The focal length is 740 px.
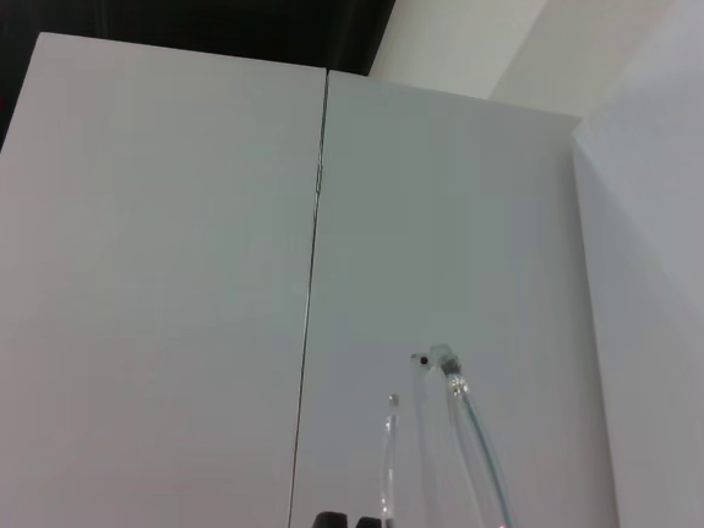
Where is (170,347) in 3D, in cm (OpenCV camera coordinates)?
(-19.8, 9.1, 81.6)

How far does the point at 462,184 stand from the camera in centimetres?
101.0

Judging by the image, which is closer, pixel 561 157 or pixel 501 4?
pixel 561 157

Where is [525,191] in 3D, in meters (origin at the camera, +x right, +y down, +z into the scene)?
(0.242, -0.101, 1.031)

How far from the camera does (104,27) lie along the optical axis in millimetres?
3531

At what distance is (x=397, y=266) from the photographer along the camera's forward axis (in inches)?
36.59

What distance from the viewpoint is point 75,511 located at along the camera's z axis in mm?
724

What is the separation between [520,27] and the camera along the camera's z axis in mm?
1559

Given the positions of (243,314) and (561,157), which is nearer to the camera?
(243,314)

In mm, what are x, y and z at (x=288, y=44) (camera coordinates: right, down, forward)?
(-316, -1089, 3686)

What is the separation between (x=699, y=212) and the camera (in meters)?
0.765

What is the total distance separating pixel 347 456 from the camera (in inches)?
31.76

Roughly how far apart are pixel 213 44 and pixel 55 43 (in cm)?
284.8

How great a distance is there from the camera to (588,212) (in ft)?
3.264

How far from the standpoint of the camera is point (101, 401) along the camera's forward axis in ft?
2.542

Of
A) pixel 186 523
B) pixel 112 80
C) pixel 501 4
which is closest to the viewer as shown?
pixel 186 523

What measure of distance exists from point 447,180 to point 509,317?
0.680ft

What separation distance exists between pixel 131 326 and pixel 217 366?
0.103 metres

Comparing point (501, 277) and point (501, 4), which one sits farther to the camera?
point (501, 4)

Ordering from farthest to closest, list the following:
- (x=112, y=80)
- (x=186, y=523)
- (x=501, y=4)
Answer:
(x=501, y=4), (x=112, y=80), (x=186, y=523)

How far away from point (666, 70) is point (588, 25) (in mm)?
498

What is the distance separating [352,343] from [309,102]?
1.143 ft

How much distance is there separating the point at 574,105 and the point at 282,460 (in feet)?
2.854
